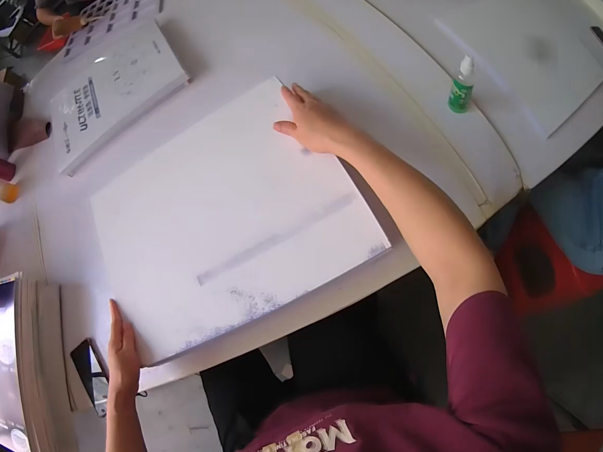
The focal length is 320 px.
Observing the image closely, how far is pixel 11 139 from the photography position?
2.533ft

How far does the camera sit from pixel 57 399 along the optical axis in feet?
1.58

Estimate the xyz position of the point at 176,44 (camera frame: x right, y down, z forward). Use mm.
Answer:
(-312, -502, 723)

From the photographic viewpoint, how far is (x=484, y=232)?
38.61 inches

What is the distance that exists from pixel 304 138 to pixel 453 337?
1.030 feet

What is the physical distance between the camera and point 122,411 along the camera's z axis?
36.6 cm

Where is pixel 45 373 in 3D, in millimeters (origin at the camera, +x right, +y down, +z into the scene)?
(-544, 330, 482)

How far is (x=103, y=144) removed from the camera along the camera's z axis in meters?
0.65

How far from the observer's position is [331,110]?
45.1cm

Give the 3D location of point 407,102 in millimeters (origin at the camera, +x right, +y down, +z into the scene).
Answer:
(209, -230, 557)

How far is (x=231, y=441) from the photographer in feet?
1.60

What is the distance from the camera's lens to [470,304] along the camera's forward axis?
0.877 feet

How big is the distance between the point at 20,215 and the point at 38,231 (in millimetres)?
127

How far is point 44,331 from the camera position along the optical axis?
0.52m

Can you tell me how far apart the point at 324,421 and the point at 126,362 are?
31.0 cm
